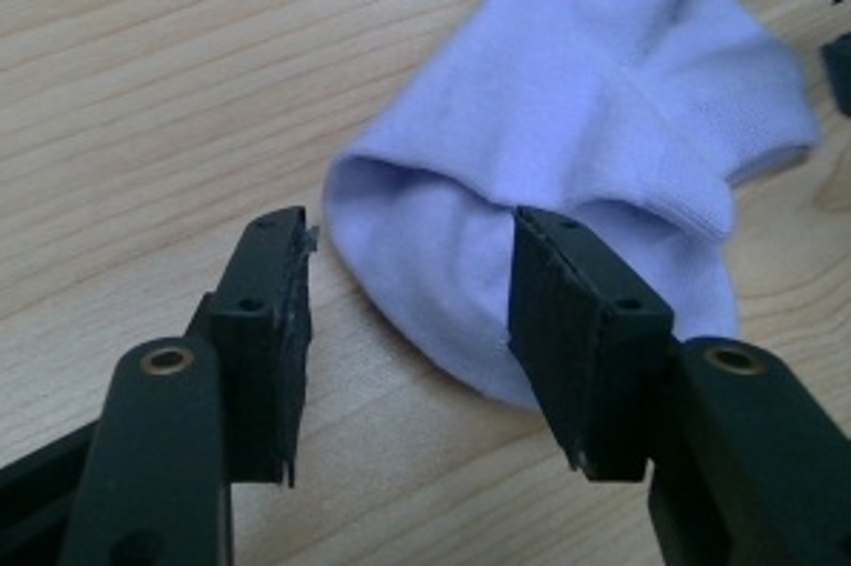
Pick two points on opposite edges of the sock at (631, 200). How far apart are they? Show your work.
Real span ≈ 7.8 cm
Endpoints: (454, 38), (732, 293)
Span in pixels = √((732 - 454)² + (293 - 38)²) = 377 px
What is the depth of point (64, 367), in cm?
12.2
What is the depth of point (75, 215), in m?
0.136
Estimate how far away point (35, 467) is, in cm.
6.4
